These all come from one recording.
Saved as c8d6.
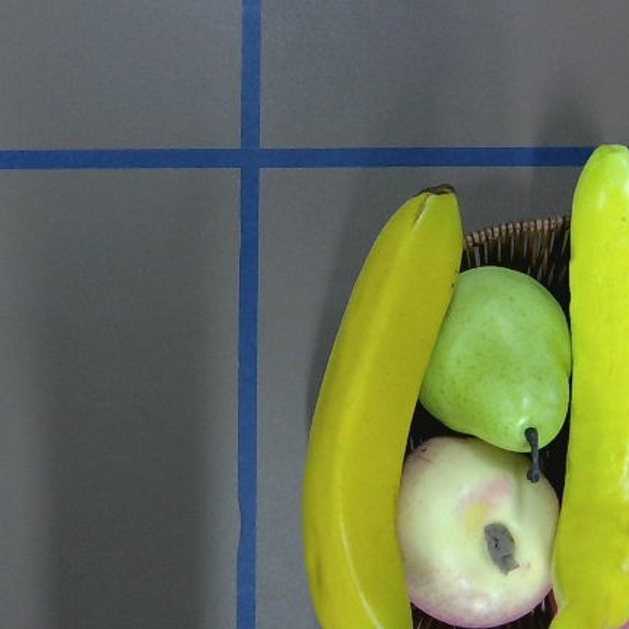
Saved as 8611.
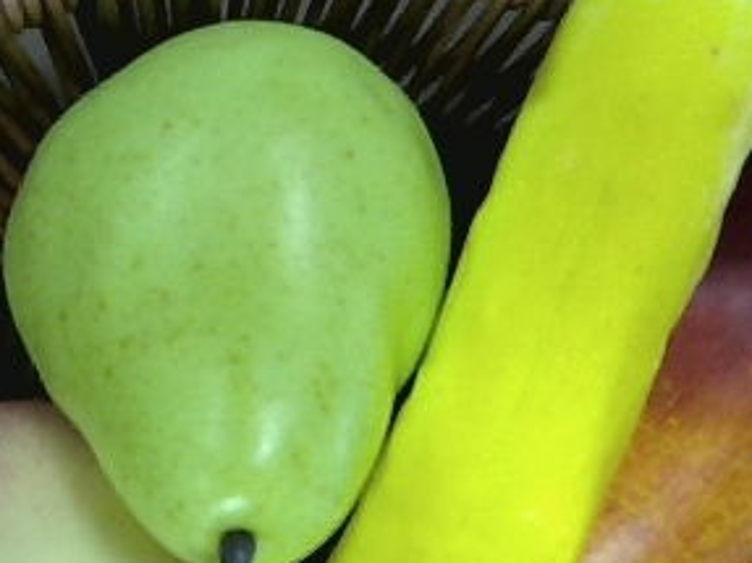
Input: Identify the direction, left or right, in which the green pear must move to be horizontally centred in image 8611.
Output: right
